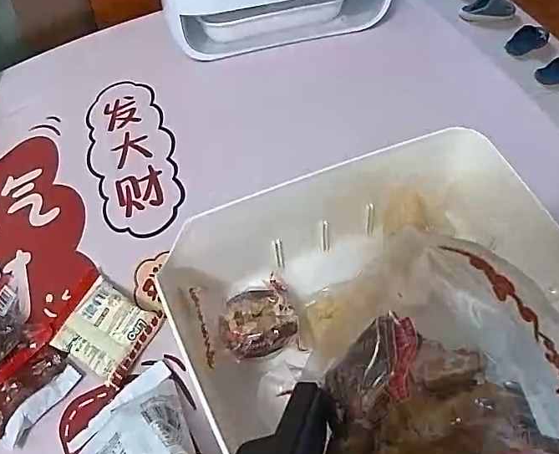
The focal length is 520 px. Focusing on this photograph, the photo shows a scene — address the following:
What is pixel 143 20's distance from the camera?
622 mm

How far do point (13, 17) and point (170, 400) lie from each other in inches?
22.85

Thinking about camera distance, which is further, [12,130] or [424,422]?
[12,130]

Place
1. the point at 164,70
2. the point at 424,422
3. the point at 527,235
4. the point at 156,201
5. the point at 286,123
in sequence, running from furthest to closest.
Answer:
the point at 164,70
the point at 286,123
the point at 156,201
the point at 527,235
the point at 424,422

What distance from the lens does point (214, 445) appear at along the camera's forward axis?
1.039 ft

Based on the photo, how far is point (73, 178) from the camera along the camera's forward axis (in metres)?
0.467

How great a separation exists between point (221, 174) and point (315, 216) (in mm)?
129

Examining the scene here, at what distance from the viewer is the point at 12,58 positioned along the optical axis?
2.105 feet

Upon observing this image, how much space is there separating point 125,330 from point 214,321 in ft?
0.240

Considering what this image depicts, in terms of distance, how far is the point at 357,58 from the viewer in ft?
1.780

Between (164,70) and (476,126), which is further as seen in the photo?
(164,70)

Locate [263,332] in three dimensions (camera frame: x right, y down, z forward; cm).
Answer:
(-1.1, 6.7, 32.9)

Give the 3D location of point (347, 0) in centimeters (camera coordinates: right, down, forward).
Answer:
(6.5, -25.6, 54.0)

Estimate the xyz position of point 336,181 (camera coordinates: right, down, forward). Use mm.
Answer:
(37, -31, 341)

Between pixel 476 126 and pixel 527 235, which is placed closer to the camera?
pixel 527 235

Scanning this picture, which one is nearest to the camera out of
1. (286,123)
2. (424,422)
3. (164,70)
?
(424,422)

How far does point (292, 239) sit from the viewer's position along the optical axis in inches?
14.35

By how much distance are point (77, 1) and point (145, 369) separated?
0.517 metres

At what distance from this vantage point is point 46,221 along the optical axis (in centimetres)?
43.9

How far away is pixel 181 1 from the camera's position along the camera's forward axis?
473 mm

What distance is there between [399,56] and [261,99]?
0.165 m

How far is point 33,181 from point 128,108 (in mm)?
124

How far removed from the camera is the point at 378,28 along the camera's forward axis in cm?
57.8
